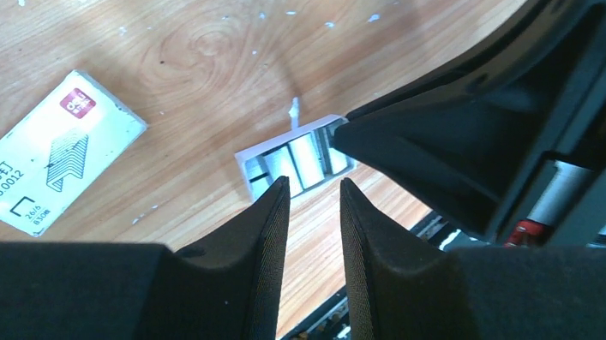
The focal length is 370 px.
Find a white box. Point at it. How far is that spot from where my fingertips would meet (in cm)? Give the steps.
Where the fingertips would meet: at (313, 184), depth: about 14.9 cm
White box: at (42, 164), depth: about 12.6 cm
Forward = object depth - fingertip depth = 12.6 - 14.9 = -2.3 cm
Right of the fingertips: about -9.4 cm
Down from the fingertips: about -0.9 cm
Straight-line distance = sqrt(forward^2 + right^2 + down^2) = sqrt((-2.3)^2 + (-9.4)^2 + (-0.9)^2) = 9.7 cm
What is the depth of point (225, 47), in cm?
16.0
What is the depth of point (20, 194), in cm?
12.6
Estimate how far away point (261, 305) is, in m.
0.080
